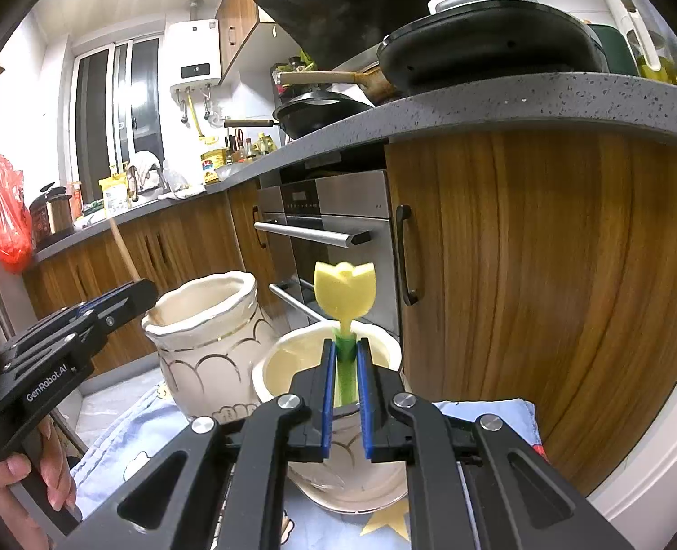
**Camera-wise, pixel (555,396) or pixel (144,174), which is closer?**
pixel (555,396)

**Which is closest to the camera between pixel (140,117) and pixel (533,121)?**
pixel (533,121)

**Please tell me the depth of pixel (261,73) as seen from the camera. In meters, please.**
approx. 1.392 m

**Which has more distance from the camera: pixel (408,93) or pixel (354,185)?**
pixel (354,185)

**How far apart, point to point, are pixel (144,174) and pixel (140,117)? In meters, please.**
approx. 0.618 m

